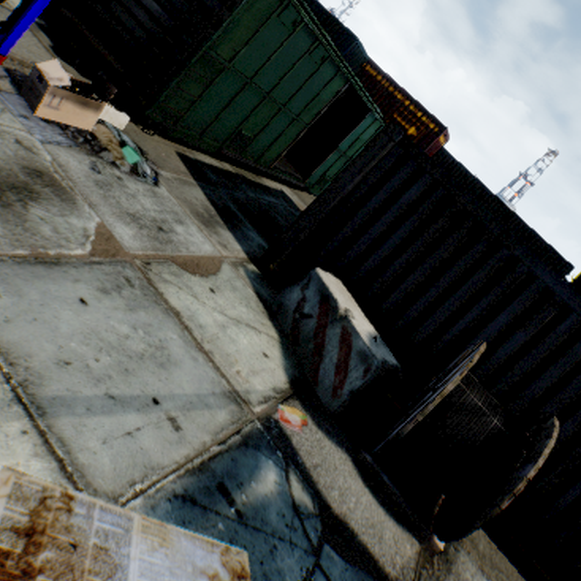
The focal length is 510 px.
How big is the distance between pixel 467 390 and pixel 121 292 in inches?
142

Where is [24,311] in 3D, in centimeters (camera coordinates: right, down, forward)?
(-185, 11, 381)

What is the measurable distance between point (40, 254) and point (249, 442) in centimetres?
235

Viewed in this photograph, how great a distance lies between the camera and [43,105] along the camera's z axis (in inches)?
239

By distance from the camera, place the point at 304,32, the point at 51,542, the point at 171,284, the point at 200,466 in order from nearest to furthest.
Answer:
the point at 51,542, the point at 200,466, the point at 171,284, the point at 304,32

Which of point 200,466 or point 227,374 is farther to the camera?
point 227,374

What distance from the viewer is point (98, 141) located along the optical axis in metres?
7.02

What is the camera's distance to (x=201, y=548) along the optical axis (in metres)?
3.49

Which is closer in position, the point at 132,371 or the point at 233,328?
the point at 132,371

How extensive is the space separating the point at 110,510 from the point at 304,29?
349 inches

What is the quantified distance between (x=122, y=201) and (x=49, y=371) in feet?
10.1

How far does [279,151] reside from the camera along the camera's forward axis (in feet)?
41.9

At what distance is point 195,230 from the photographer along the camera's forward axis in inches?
284

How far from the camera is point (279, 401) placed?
18.0ft

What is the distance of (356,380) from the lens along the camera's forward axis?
19.5 feet

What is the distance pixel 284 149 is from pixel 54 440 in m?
10.7

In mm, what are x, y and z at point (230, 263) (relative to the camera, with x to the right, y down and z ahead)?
(-820, -429, 7262)

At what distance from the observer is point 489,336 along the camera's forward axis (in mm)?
6751

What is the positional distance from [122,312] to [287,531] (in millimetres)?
2215

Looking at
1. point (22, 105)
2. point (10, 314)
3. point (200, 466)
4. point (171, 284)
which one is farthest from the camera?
point (22, 105)

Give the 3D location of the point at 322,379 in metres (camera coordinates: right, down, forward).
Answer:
(0.41, 1.00, 6.24)

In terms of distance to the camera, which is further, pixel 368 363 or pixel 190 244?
pixel 190 244

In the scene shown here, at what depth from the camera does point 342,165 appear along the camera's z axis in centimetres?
1671
